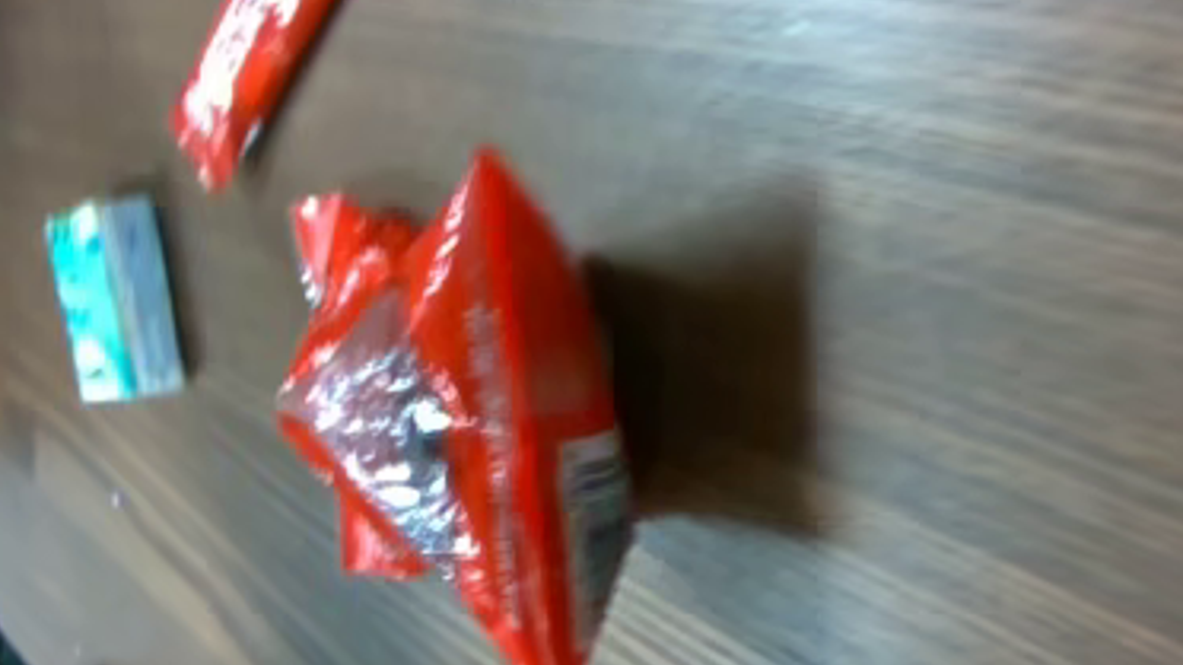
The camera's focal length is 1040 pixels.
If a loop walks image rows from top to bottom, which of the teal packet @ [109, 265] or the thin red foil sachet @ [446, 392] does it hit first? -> the teal packet
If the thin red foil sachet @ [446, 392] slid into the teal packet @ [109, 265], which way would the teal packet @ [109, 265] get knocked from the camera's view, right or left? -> left
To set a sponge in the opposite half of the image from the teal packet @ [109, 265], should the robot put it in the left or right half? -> right
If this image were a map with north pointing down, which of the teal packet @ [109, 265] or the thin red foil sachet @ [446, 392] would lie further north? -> the thin red foil sachet
